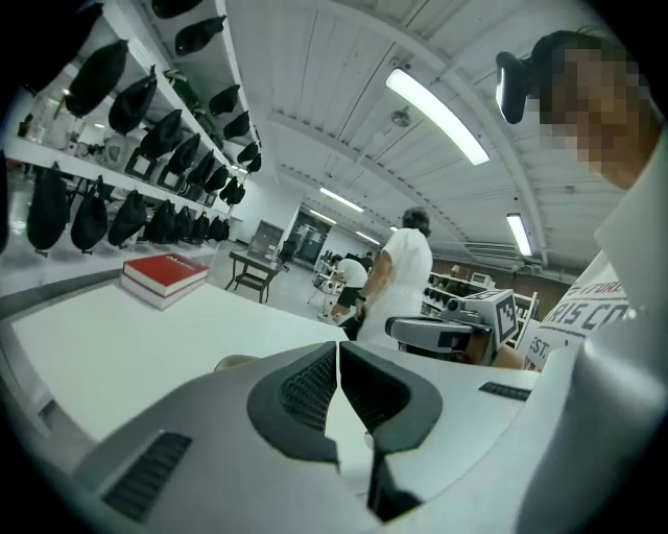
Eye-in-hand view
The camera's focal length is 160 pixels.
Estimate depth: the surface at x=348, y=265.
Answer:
259.4 cm
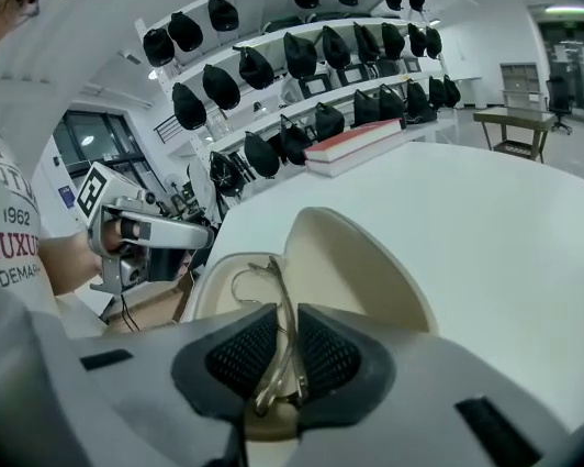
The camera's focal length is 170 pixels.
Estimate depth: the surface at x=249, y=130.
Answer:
72.4 cm
